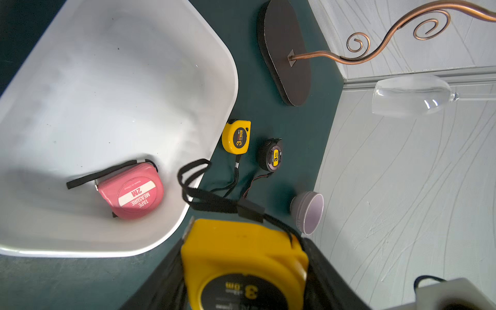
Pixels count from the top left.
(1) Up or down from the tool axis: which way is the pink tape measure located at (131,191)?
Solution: down
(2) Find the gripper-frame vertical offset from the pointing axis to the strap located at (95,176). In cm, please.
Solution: 2.2 centimetres down
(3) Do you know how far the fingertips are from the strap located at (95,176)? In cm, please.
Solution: 19.4 centimetres
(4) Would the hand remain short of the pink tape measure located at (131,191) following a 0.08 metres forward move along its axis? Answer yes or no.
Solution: yes
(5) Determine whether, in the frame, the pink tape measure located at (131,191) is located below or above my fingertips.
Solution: above
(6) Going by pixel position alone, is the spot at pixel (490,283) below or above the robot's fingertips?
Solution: below
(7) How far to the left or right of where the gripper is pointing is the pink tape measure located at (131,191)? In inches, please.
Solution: 5.3 inches to the left
